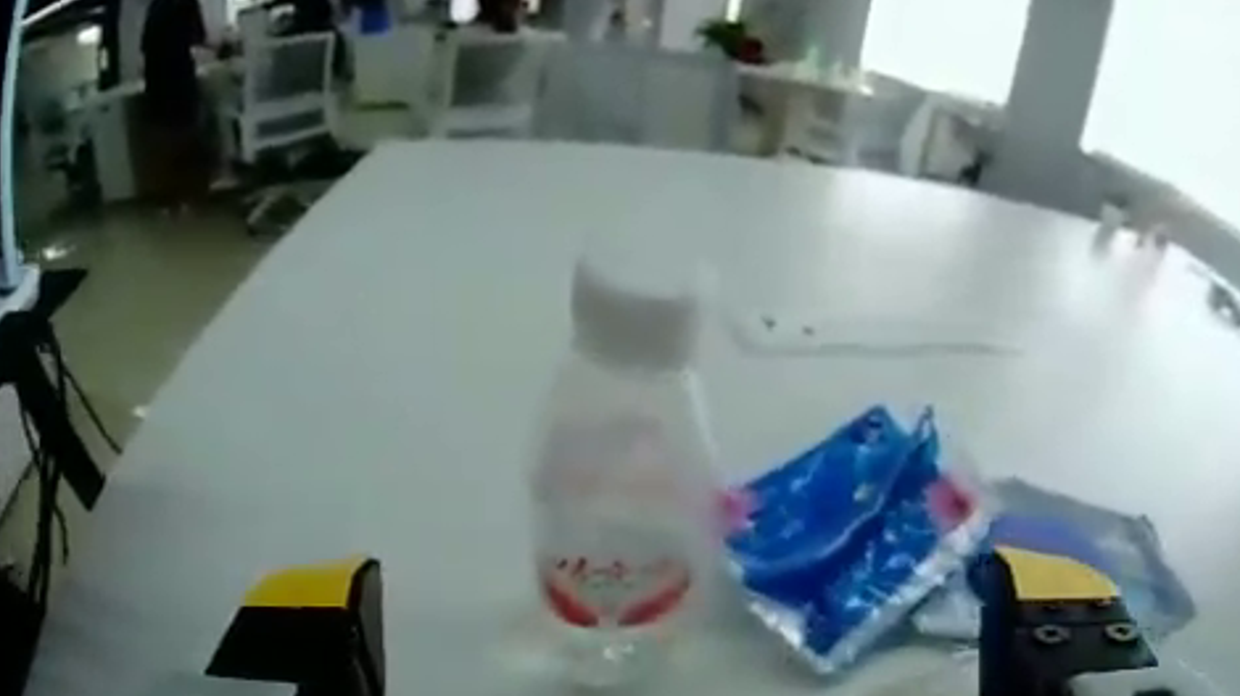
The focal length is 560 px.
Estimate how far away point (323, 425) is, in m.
0.29
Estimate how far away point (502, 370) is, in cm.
36.9
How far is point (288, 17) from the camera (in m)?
2.01
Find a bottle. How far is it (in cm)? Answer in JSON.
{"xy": [623, 467], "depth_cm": 13.1}
